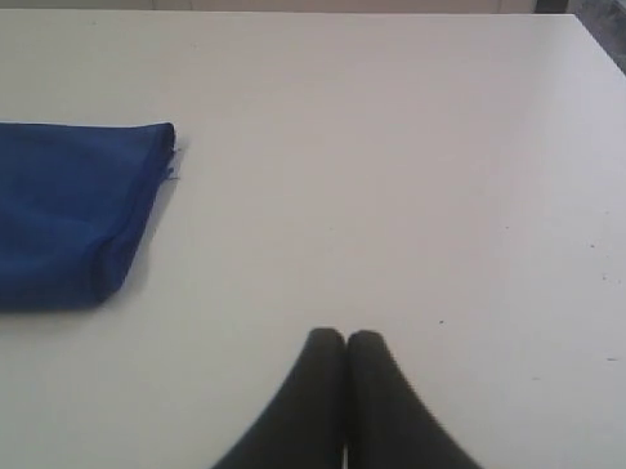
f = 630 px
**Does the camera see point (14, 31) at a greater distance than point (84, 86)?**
yes

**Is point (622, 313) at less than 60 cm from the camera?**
yes

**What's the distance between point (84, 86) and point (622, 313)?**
Looks like 45.2 cm.

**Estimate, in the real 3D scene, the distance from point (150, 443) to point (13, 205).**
Approximately 19.2 cm.

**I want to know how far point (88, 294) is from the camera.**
About 34.2 cm.

